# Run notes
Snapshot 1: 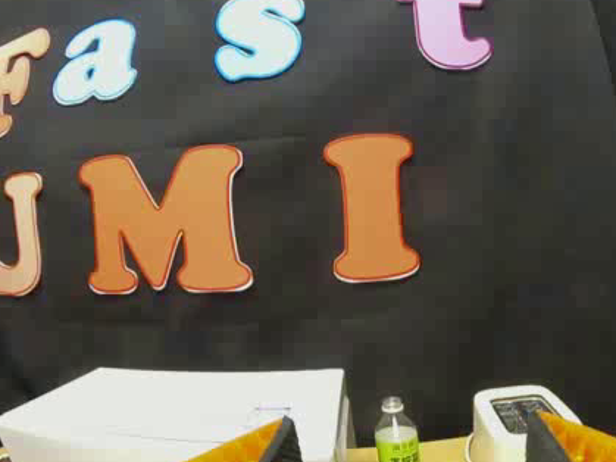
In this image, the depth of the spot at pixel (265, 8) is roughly 0.959 m.
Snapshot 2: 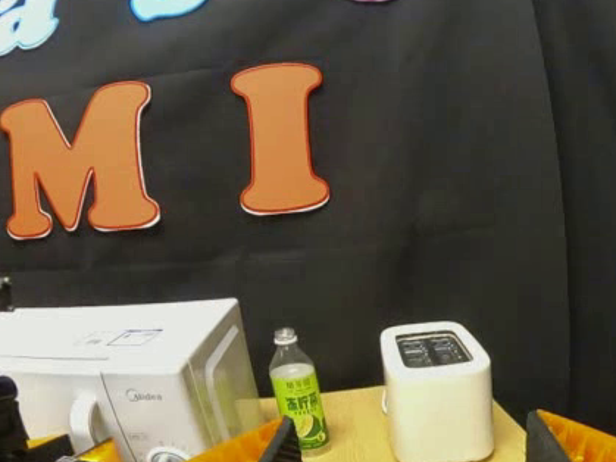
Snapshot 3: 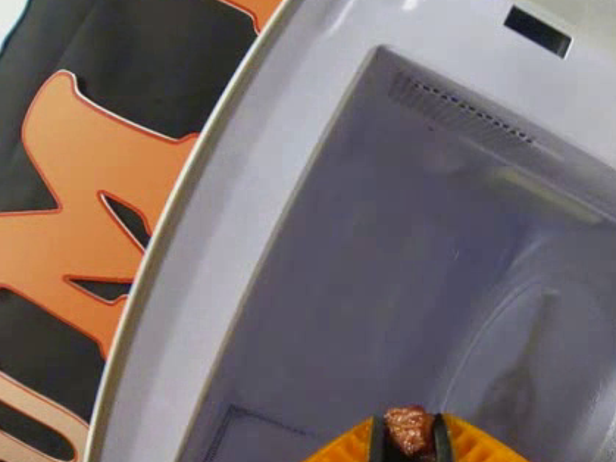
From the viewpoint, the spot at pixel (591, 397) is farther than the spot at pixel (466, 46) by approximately 0.069 m.
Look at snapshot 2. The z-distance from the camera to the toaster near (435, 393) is 0.502 m.
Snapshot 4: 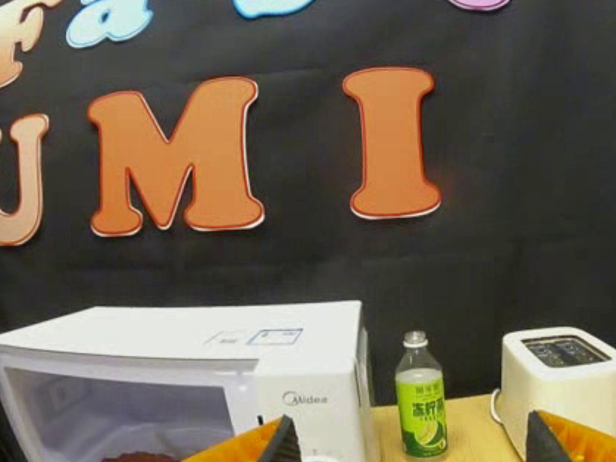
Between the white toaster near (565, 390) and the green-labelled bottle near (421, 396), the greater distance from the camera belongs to the green-labelled bottle.
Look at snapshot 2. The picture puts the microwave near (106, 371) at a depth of 0.395 m.
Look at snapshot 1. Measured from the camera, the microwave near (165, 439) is 0.454 m away.
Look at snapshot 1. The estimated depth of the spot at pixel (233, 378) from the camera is 0.677 m.
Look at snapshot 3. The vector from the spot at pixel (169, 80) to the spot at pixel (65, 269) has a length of 0.348 m.
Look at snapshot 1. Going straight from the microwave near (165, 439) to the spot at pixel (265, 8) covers 0.967 m.
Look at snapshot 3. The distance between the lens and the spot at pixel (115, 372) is 0.133 m.
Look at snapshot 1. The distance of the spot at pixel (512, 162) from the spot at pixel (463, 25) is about 0.381 m.
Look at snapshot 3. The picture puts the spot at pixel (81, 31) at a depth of 0.633 m.
